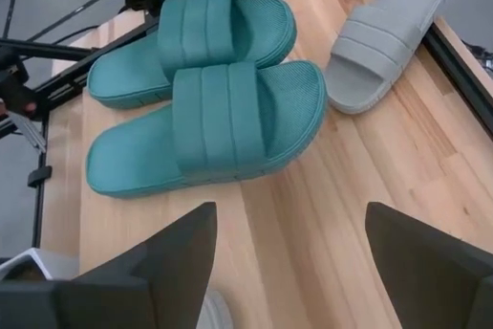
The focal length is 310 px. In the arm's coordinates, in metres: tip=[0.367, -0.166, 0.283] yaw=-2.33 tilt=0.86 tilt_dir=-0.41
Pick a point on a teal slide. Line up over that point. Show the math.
Teal slide: pixel (219, 29)
Where the gripper would land: (370, 276)
Gap right in the picture ≈ -0.089 m
Gap up in the picture ≈ 0.205 m
Picture right, in the arm's axes = (cos(yaw), sin(yaw)) = (cos(-2.33), sin(-2.33)) = (-0.688, -0.725)
Picture up, in the arm's axes = (-sin(yaw), cos(yaw)) = (0.725, -0.688)
Move = gap right · picture right + gap up · picture up = -0.089 · (-0.688, -0.725) + 0.205 · (0.725, -0.688) = (0.210, -0.077) m
Target = tip + move = (0.367, -0.166) + (0.210, -0.077) = (0.577, -0.243) m
Distance to move = √(0.210² + (-0.077)²) = 0.224 m
Lined up before moving (within 0.02 m)? 0.224 ≥ 0.02, so no
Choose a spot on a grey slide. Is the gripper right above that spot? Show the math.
Grey slide: pixel (387, 24)
Where the gripper would land: (370, 276)
Gap right in the picture ≈ 0.069 m
Gap up in the picture ≈ 0.297 m
Picture right, in the arm's axes = (cos(yaw), sin(yaw)) = (cos(-2.33), sin(-2.33)) = (-0.688, -0.725)
Picture up, in the arm's axes = (-sin(yaw), cos(yaw)) = (0.725, -0.688)
Move = gap right · picture right + gap up · picture up = 0.069 · (-0.688, -0.725) + 0.297 · (0.725, -0.688) = (0.168, -0.254) m
Target = tip + move = (0.367, -0.166) + (0.168, -0.254) = (0.535, -0.420) m
Distance to move = √(0.168² + (-0.254)²) = 0.305 m
Lined up (within 0.02 m)? 0.305 ≥ 0.02, so no
